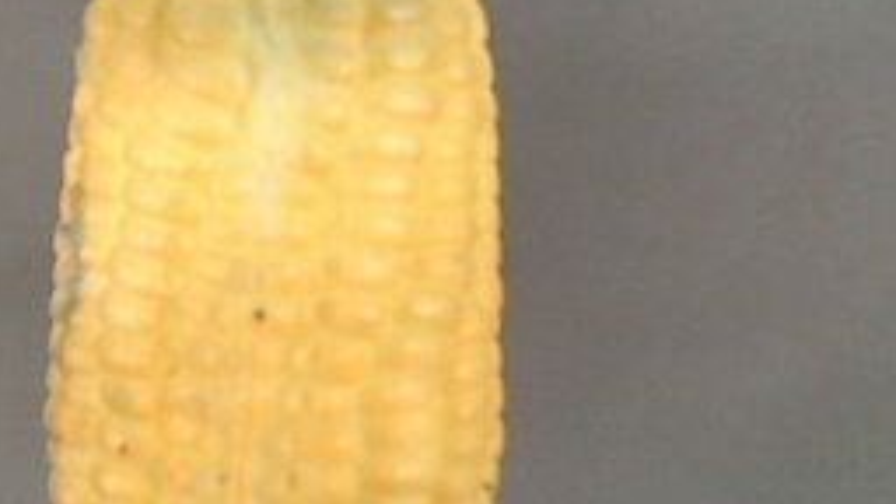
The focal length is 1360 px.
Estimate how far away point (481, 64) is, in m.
0.130
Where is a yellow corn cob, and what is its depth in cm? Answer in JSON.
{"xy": [274, 397], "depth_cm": 12.2}
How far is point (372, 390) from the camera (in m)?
0.123
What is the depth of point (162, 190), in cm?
12.6
